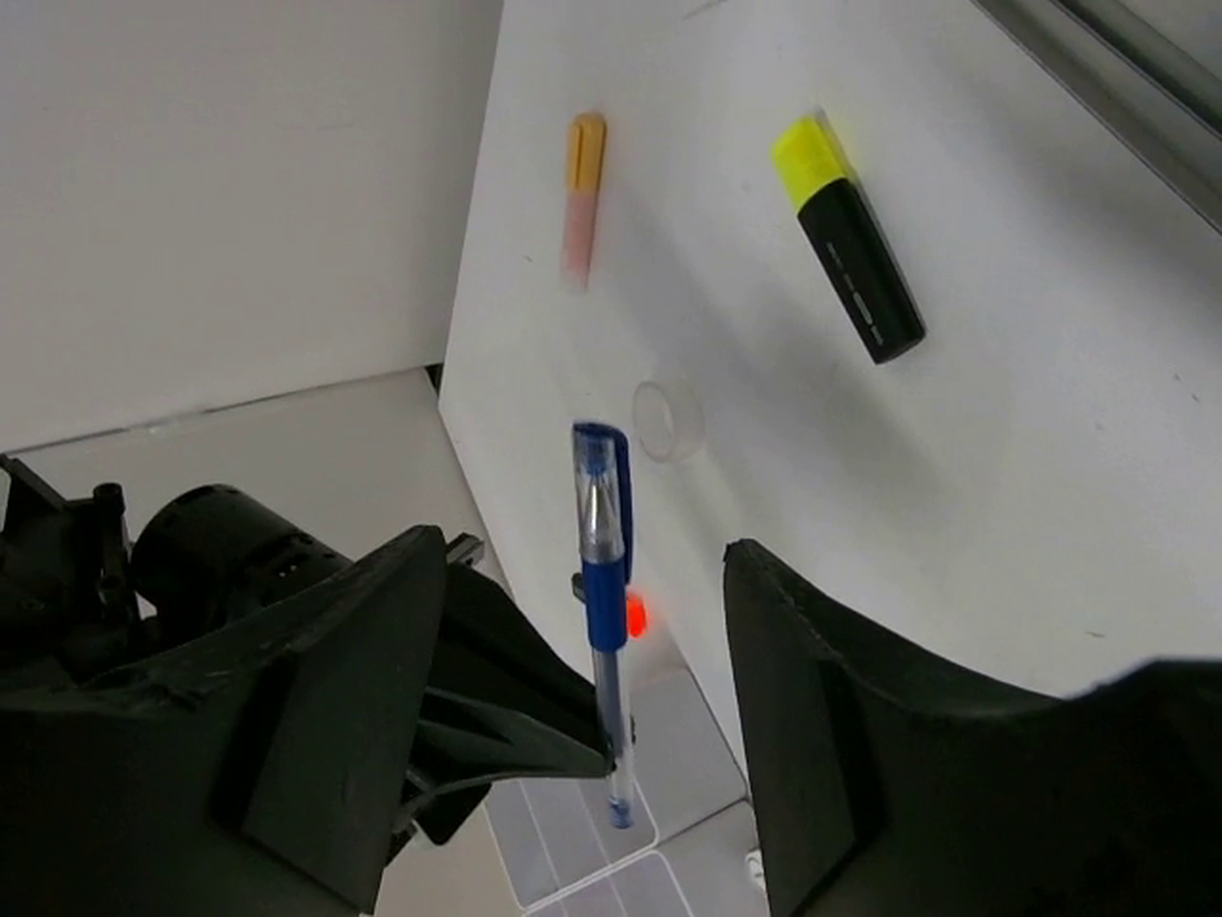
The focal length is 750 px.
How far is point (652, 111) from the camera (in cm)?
41.6
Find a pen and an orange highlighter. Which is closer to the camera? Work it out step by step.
Pen: pixel (600, 447), depth ≈ 16.0 cm
Orange highlighter: pixel (587, 132), depth ≈ 45.8 cm
Compare the depths: 16.0 < 45.8
Closer: pen
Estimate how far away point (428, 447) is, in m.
0.914
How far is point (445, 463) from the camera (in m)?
0.910
